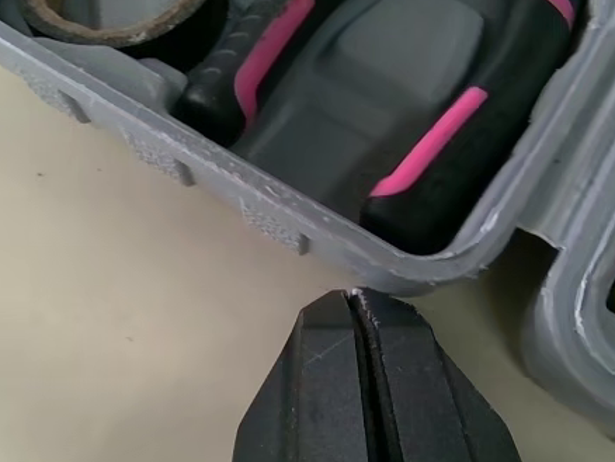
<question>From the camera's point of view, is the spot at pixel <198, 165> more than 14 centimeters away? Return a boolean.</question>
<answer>False</answer>
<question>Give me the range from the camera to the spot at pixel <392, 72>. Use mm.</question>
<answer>112 millimeters</answer>
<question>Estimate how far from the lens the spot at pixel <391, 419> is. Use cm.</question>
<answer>6.4 centimeters</answer>
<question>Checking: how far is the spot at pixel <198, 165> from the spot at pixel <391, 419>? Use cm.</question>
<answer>5.4 centimeters</answer>
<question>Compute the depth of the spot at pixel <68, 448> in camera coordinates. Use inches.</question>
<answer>3.6 inches</answer>
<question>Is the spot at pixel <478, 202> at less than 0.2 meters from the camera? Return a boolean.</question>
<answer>True</answer>
